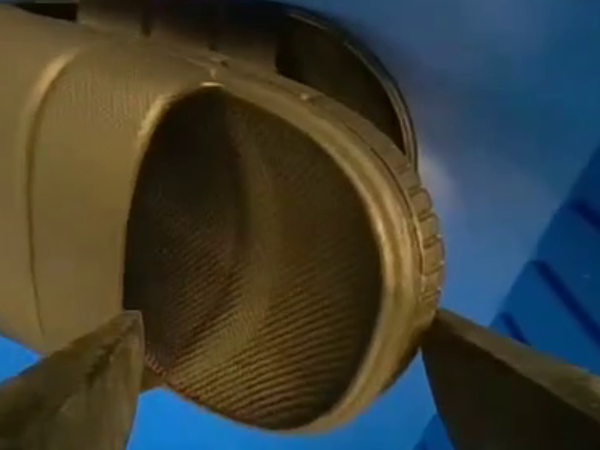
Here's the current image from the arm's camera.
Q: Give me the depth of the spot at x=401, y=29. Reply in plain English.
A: The spot at x=401, y=29 has a depth from the camera of 22.0 cm.
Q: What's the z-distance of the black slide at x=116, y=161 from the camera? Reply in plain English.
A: The distance from the camera to the black slide at x=116, y=161 is 12.3 cm.
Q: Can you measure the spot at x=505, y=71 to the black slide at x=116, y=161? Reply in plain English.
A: Measured in 3D, the distance from the spot at x=505, y=71 to the black slide at x=116, y=161 is 16.9 cm.
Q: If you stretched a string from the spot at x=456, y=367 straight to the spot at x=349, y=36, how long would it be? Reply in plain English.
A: The segment joining the spot at x=456, y=367 and the spot at x=349, y=36 has a length of 14.5 cm.
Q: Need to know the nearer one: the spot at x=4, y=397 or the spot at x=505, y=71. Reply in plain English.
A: Weighing the spot at x=4, y=397 against the spot at x=505, y=71 for camera distance, the nearer is the spot at x=4, y=397.
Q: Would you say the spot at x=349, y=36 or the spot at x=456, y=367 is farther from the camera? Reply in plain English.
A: Comparing how far the spot at x=349, y=36 and the spot at x=456, y=367 are from the camera, the farther is the spot at x=349, y=36.
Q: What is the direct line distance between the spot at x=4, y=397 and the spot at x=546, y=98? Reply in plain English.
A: The distance of the spot at x=4, y=397 from the spot at x=546, y=98 is about 22.8 cm.
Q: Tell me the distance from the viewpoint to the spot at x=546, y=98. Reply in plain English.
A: Measured from the camera, the spot at x=546, y=98 is 22.8 cm away.
